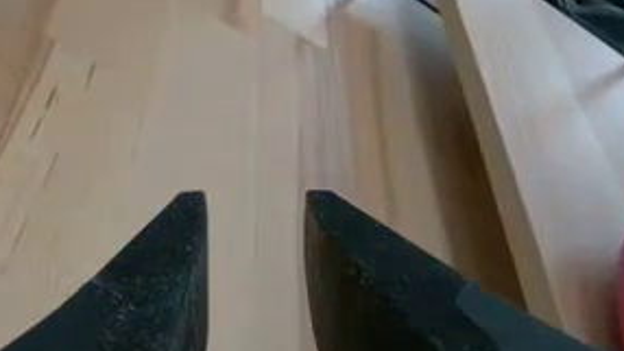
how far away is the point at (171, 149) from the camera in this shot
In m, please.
0.250 m, roughly.
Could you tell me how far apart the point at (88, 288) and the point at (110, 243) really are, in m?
Straight line: 0.143 m.
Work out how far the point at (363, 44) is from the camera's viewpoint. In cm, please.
The depth is 39.6 cm.
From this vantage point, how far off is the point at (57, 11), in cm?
Its depth is about 25.0 cm.
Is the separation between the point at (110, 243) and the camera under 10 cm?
no
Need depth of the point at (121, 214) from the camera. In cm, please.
21.9 cm, roughly.
